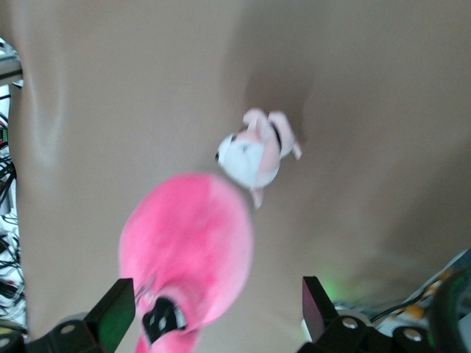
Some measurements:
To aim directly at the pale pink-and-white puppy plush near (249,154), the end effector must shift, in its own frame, up.
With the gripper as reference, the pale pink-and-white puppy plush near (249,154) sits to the right.
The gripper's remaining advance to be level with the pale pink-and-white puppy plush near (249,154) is 319 mm.
